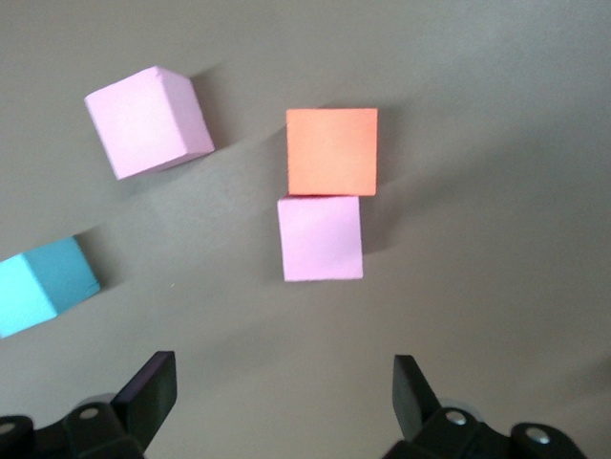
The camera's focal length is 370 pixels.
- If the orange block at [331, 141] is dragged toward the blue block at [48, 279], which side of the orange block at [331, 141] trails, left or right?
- right
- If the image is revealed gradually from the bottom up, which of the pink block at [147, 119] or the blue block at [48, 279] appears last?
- the pink block
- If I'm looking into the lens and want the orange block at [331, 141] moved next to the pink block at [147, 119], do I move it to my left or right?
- right
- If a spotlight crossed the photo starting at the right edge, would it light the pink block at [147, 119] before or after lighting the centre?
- after
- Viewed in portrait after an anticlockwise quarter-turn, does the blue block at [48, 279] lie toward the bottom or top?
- bottom
